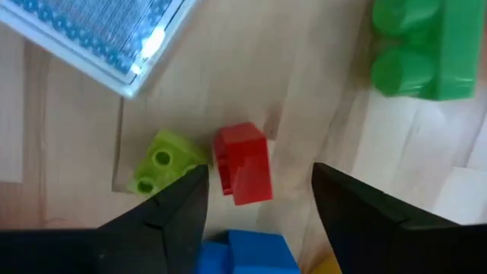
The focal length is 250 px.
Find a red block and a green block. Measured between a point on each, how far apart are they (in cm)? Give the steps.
Red block: pixel (240, 141), depth ~ 11.5 cm
Green block: pixel (424, 67), depth ~ 12.3 cm
Difference across the image ~ 9.9 cm
Depth difference = 12.3 - 11.5 = 0.8 cm
Distance = sqrt(difference across the image**2 + depth difference**2) = sqrt(9.9**2 + 0.8**2) = 9.9 cm
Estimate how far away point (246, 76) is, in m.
0.136
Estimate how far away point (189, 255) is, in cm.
7.8
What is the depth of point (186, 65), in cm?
12.9
